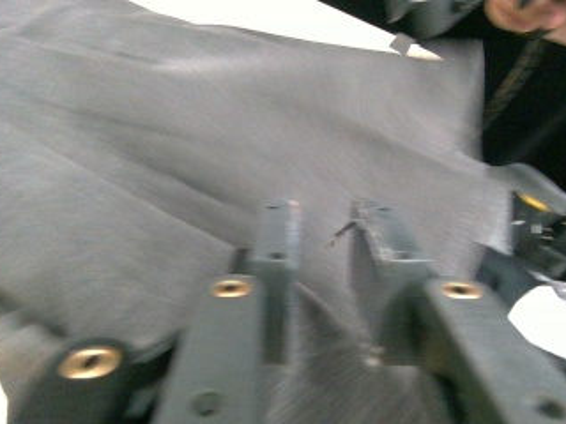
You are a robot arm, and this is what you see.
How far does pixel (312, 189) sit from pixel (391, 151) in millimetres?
approx 65 mm
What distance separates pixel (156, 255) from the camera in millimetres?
I'd say 186 mm.
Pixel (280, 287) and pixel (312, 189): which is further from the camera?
Pixel (312, 189) sits farther back.
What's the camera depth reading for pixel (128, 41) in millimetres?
286 mm or so.
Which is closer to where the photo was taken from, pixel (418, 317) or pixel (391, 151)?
Pixel (418, 317), it seems.
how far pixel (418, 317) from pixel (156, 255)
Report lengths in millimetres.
Close to 141 mm.
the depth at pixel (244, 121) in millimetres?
256 mm or so.
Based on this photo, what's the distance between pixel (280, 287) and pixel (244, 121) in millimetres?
I get 194 mm.
